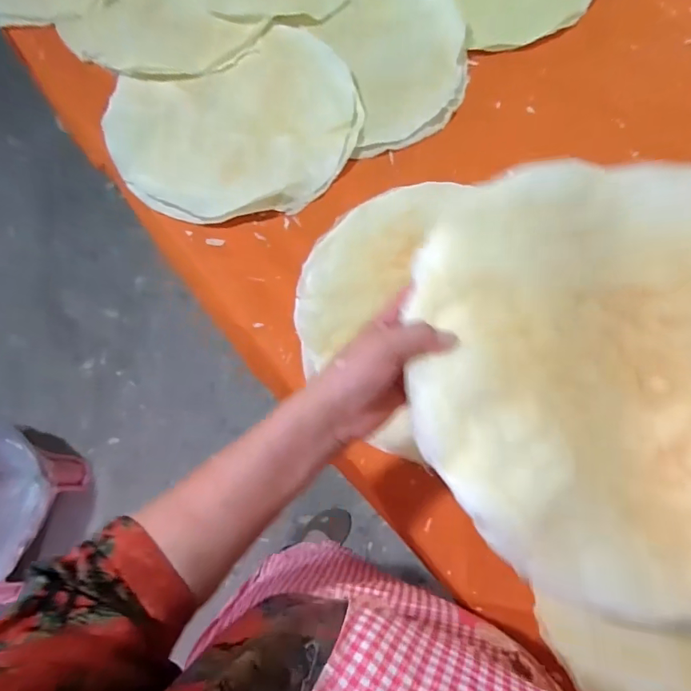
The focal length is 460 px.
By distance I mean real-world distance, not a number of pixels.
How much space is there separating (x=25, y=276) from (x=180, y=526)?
1.60 m

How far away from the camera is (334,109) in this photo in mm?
687

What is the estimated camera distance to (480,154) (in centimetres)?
70.7

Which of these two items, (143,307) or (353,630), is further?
(143,307)

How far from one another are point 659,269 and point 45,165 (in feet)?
6.10

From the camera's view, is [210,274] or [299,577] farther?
[210,274]

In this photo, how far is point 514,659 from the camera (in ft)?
1.18

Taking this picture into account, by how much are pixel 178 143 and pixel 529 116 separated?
538 mm

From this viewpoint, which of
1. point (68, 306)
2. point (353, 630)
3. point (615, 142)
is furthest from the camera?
point (68, 306)

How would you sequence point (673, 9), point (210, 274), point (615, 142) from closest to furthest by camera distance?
1. point (210, 274)
2. point (615, 142)
3. point (673, 9)

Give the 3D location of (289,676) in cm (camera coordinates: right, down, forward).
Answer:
(-3.0, 17.5, 24.4)

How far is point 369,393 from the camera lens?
34.6cm

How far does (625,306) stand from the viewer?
387mm

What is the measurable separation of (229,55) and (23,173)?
129.7cm

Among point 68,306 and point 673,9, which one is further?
point 68,306

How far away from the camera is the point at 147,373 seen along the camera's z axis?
143.1 centimetres

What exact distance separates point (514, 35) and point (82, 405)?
1.40m

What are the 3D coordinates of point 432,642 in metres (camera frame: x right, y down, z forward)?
(0.054, 0.186, 0.290)

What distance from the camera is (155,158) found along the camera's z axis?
26.17 inches

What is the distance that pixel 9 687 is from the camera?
20.1 cm

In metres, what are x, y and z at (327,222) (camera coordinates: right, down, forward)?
(-0.025, -0.172, 0.648)

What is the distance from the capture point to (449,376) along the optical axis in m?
0.35

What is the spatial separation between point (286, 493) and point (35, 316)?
1.51 m
